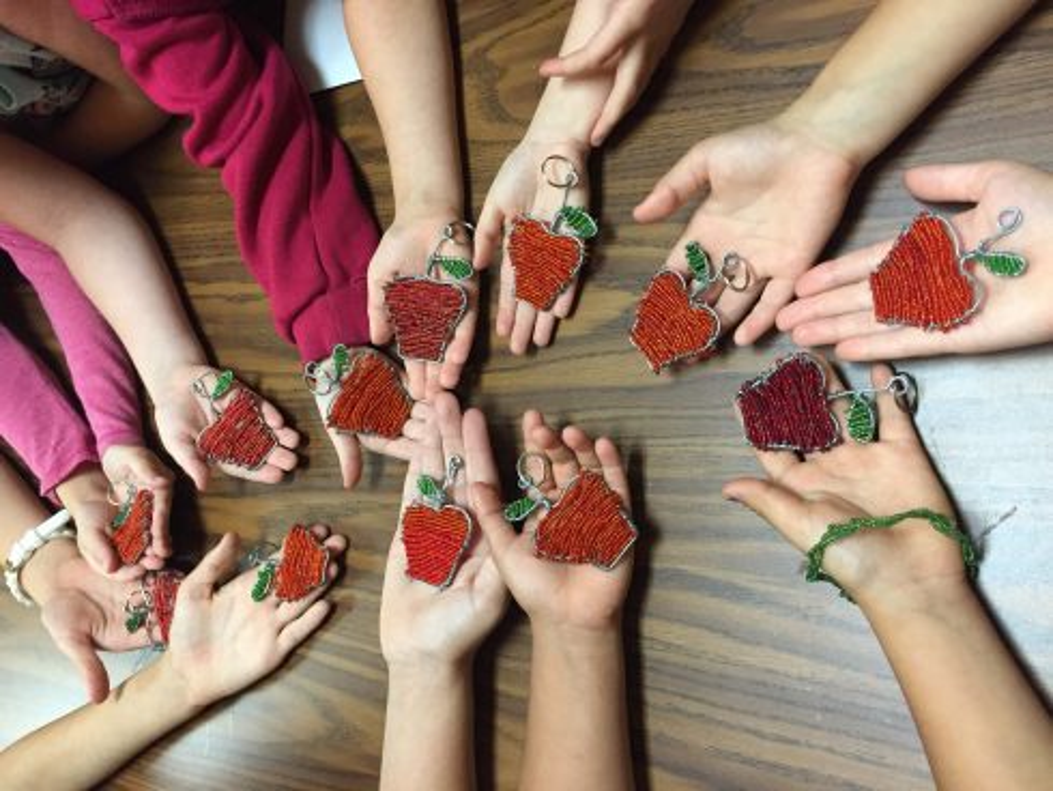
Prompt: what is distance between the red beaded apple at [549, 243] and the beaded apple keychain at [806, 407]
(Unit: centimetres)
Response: 18cm

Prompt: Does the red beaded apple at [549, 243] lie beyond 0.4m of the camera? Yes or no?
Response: yes

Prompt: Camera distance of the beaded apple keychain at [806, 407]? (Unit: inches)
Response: Its depth is about 27in.

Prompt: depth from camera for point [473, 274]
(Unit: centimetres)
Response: The depth is 80cm.

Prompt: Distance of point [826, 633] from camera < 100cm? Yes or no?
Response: yes

